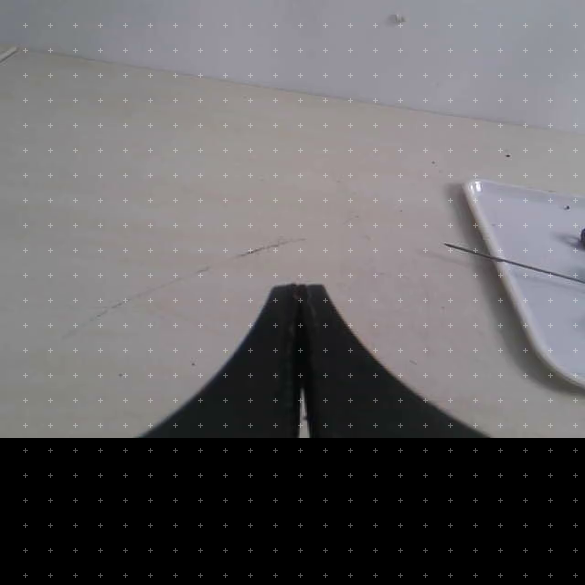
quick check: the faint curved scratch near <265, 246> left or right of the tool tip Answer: Left
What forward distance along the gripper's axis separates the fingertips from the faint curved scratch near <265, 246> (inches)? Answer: 9.7 in
